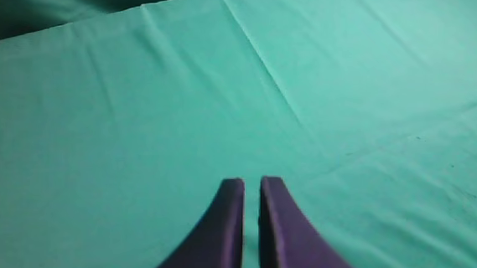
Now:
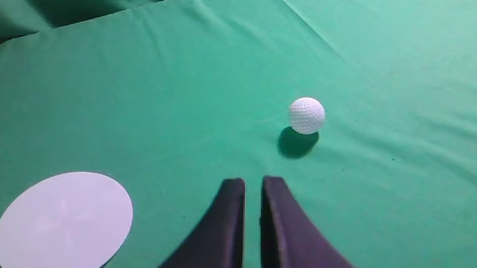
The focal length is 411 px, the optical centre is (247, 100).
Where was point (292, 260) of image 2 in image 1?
on the gripper
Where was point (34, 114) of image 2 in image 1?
out of view
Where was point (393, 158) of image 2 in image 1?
out of view
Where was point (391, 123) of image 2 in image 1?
[346, 222]
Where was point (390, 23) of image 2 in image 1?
[351, 80]
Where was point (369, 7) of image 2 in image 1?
[332, 55]
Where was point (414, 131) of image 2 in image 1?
[366, 233]
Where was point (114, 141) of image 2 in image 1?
[63, 235]
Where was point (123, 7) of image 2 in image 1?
[62, 21]
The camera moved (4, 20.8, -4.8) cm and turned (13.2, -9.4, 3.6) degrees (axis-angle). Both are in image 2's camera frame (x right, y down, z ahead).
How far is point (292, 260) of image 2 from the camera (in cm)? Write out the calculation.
Same point in image 1: it moves with the camera, so can't triangulate
Depth: about 7.7 cm
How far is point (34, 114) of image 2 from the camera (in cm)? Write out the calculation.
Same point in image 1: out of view, so can't triangulate
Depth: about 52.4 cm
